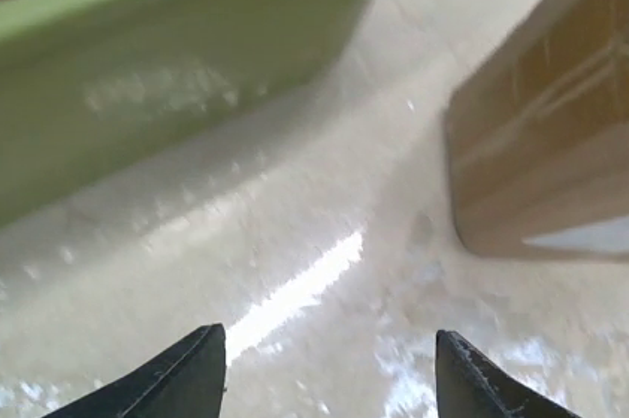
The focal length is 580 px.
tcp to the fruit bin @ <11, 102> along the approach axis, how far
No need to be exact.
6 cm
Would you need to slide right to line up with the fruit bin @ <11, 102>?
no
